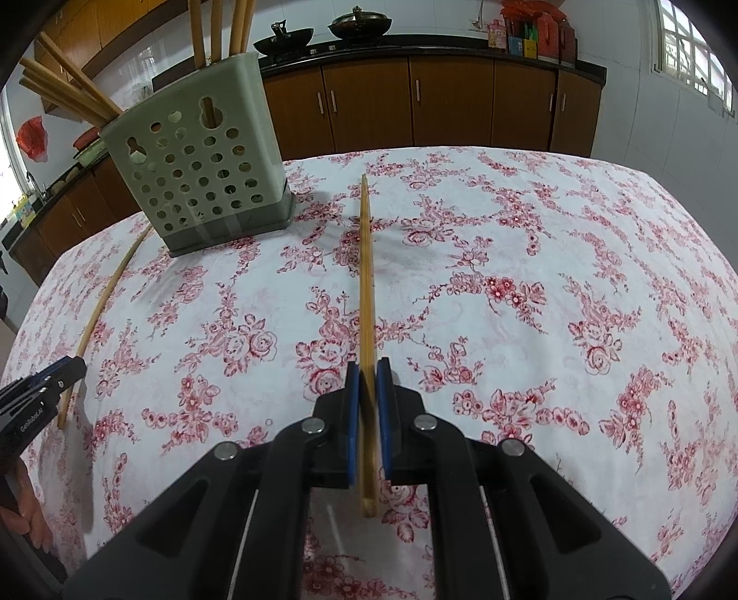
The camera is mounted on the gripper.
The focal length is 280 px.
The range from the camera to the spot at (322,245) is 19 centimeters.
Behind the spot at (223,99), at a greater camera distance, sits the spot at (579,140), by 96 centimeters.
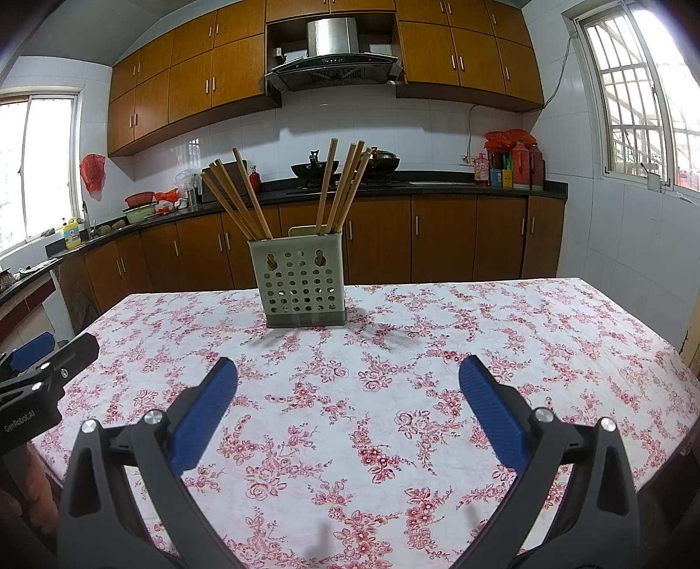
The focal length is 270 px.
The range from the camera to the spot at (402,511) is 14 centimeters.
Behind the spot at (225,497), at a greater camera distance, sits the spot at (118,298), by 113 centimeters.
